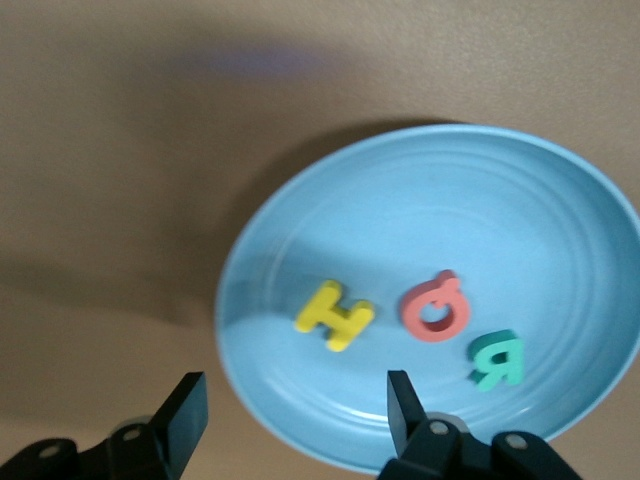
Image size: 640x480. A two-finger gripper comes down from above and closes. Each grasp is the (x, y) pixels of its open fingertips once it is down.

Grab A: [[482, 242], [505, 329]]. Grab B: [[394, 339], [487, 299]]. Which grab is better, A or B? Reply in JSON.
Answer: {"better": "B", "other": "misses"}

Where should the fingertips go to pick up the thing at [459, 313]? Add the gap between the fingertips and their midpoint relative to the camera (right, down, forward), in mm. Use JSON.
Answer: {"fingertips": [[419, 264], [448, 347]], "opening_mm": 53, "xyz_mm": [56, 33, 193]}

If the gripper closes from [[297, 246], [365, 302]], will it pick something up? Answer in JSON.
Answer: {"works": false, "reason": "slips"}

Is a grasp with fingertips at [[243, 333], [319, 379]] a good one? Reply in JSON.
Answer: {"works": false, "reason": "misses"}

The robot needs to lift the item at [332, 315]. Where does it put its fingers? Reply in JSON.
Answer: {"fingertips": [[288, 288], [375, 338]]}

